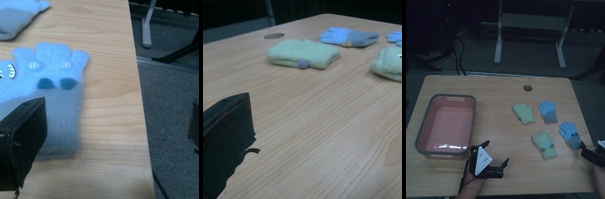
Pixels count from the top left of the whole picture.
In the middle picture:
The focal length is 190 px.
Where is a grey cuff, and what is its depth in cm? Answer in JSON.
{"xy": [363, 38], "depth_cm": 34.8}
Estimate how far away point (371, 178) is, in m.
0.141
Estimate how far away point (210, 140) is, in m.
0.062
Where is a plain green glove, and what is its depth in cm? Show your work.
Position in the image: (303, 54)
Endpoints: (268, 52), (340, 55)
Apparent size = √((340 - 268)² + (55 - 52)²) = 72 px
Actual size ≈ 11.9 cm
Distance from the camera = focal length · actual size / apparent size = 190 · 11.9 / 72 = 31.4 cm
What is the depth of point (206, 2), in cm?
140.2
